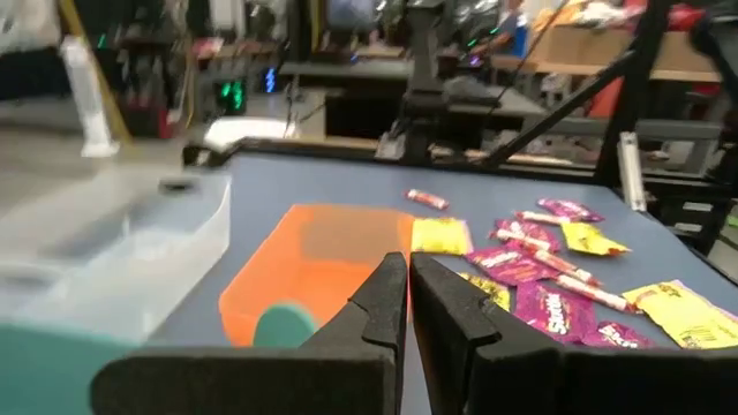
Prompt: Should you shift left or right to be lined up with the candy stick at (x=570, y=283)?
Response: Right

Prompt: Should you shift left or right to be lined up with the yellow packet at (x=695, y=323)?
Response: Right

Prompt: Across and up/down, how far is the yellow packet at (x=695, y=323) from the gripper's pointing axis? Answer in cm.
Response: 29 cm to the right, then 16 cm down

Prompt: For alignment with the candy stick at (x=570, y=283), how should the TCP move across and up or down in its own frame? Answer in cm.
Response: 20 cm to the right, then 15 cm down

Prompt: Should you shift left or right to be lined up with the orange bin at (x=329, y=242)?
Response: Left

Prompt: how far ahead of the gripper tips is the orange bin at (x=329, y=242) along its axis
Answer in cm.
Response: 27 cm

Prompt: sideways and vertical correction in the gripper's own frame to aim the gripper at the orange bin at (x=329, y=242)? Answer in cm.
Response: 6 cm to the left, then 12 cm down

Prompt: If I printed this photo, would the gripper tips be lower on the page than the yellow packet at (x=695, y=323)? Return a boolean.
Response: False

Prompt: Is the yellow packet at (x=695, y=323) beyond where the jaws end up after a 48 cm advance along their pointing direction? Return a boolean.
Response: False

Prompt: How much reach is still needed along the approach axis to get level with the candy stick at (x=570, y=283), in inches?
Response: 10 in

